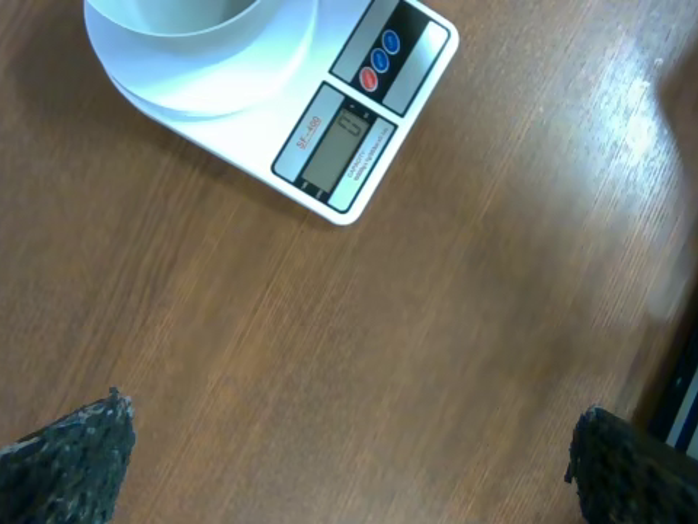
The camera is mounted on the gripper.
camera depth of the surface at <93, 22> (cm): 28.3
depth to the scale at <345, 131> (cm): 29.9
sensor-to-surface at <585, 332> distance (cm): 30.1
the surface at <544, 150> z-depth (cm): 31.4
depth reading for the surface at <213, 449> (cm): 30.0
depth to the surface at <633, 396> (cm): 29.7
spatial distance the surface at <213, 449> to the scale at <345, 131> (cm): 21.8
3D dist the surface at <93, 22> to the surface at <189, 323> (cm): 19.1
